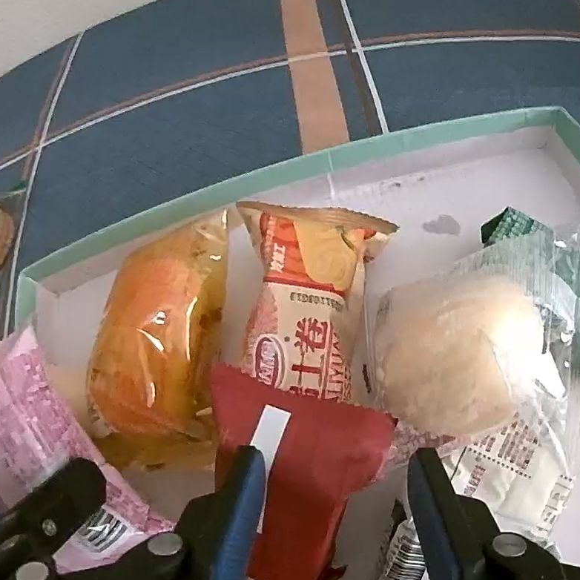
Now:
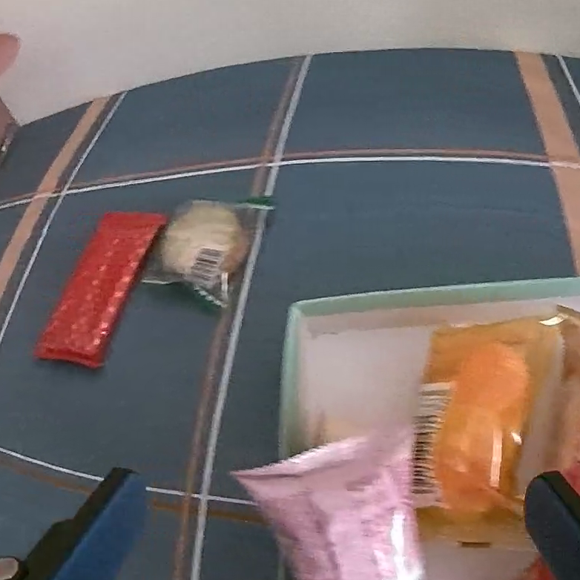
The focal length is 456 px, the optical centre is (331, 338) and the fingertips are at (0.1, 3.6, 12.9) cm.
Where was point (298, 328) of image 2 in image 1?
[33, 292]
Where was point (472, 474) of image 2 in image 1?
[120, 394]
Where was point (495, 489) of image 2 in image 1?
[145, 406]
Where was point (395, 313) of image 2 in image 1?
[113, 254]
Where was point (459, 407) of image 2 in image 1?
[111, 329]
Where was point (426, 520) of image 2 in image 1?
[118, 447]
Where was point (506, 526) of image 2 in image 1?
[180, 446]
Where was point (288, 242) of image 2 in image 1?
[45, 216]
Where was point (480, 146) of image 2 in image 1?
[216, 67]
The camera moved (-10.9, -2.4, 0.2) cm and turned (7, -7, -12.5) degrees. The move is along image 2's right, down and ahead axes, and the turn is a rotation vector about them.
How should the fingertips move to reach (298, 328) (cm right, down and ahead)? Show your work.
Same point in image 1: (33, 292)
Lens distortion: too large to triangulate
Depth: about 21.2 cm
Right of the camera = (x - centre x) * depth / focal length = (298 - 331) * 21.2 / 456 = -1.5 cm
Down from the camera = (y - centre y) * depth / focal length = (328 - 338) * 21.2 / 456 = -0.5 cm
Offset = (right, down, depth) - fingertips = (-1.5, -0.5, 21.2) - (0.1, 3.6, 12.9) = (-1.6, -4.1, 8.3) cm
Between the fingers? no
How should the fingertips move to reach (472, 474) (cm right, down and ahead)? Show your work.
Same point in image 1: (120, 394)
Lens distortion: too large to triangulate
Depth: about 15.0 cm
Right of the camera: about 4.9 cm
Down from the camera: about 4.8 cm
Offset = (right, down, depth) - fingertips = (4.9, 4.8, 15.0) - (0.1, 3.6, 12.9) = (4.8, 1.2, 2.1) cm
Between the fingers? no
